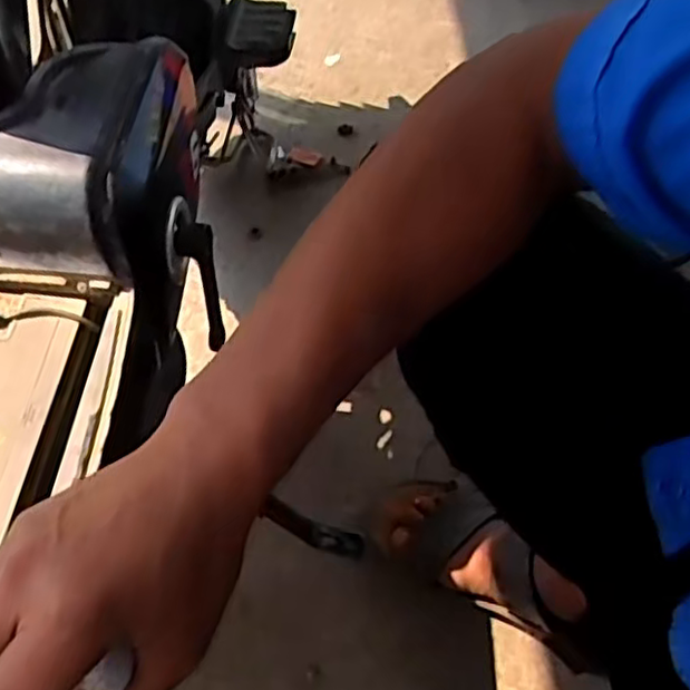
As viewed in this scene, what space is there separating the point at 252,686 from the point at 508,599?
0.236 meters

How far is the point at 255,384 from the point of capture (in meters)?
0.322

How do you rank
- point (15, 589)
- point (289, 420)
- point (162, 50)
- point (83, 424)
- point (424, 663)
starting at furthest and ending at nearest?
point (424, 663)
point (162, 50)
point (83, 424)
point (289, 420)
point (15, 589)

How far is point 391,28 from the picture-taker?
1019 mm

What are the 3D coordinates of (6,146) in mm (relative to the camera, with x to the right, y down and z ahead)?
(-226, -132, 483)

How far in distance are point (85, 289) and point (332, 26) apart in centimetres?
71.4

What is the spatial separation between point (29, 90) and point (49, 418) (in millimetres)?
227

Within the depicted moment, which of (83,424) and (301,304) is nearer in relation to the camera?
(301,304)

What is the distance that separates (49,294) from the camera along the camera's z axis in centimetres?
49.9

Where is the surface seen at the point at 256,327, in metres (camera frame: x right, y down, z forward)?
(-0.039, -0.008, 0.331)

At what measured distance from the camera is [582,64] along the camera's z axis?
31.2 centimetres

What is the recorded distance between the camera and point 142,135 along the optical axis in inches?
20.21

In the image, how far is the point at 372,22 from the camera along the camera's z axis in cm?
102.8

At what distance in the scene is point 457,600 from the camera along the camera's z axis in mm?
692

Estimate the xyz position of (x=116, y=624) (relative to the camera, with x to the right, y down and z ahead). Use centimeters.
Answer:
(-8.0, 9.8, 26.4)

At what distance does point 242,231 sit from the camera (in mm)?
910

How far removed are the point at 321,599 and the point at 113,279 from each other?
37.4 centimetres

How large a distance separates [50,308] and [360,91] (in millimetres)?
639

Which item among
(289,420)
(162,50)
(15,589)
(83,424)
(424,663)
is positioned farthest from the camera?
(424,663)

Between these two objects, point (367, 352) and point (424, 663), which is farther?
point (424, 663)

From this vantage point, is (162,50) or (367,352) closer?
(367,352)

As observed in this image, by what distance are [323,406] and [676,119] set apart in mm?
179

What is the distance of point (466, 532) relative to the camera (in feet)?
2.303
